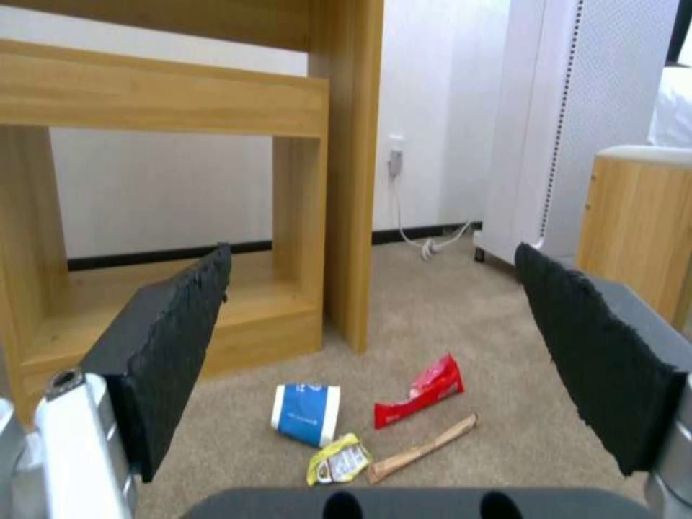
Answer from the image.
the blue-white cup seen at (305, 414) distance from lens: 0.64 meters
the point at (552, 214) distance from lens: 1.27 meters
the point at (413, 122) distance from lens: 1.61 meters
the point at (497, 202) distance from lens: 1.40 meters
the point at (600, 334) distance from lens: 0.09 meters
